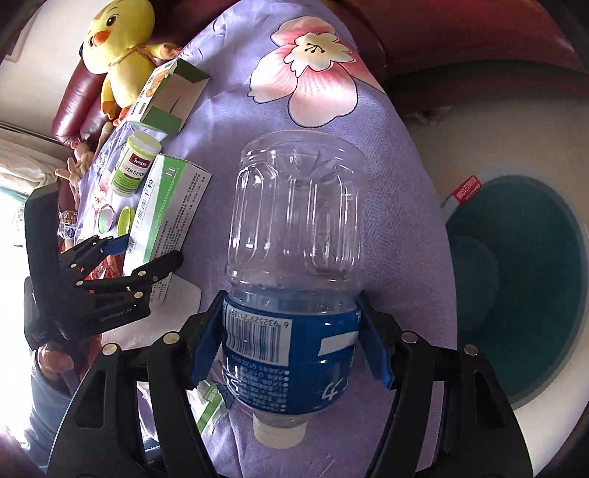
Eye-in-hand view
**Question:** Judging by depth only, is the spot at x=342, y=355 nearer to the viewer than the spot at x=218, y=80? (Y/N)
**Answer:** Y

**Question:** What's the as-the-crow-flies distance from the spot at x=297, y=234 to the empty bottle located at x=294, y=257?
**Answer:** 1.0 centimetres

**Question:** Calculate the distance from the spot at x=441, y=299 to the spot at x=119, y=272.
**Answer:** 33.2 centimetres

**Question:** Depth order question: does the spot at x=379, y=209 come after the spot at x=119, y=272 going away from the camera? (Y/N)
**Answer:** N

